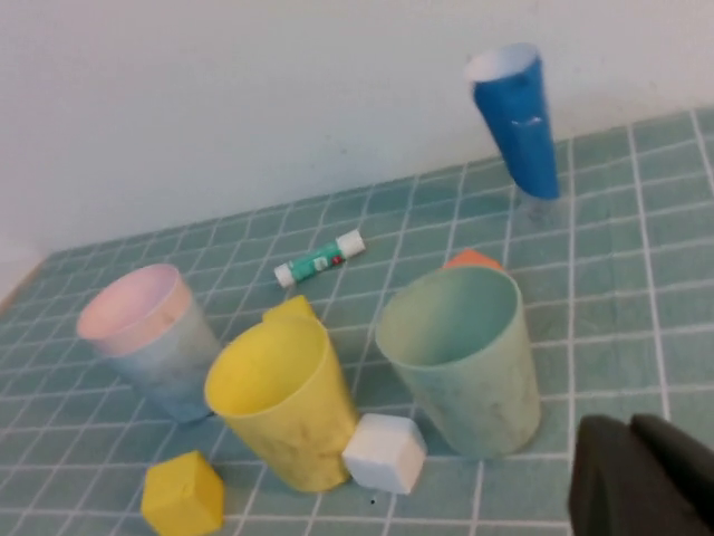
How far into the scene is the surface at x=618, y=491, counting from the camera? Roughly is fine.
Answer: The camera is 3 inches from the surface at x=618, y=491.
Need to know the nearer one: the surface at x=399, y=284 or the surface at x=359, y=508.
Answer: The surface at x=359, y=508, I think.
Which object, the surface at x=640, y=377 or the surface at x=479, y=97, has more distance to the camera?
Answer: The surface at x=479, y=97, it's more distant.
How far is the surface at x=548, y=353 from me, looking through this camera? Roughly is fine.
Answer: Roughly 17 inches from the viewpoint.
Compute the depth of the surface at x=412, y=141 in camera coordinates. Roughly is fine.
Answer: 26 inches.
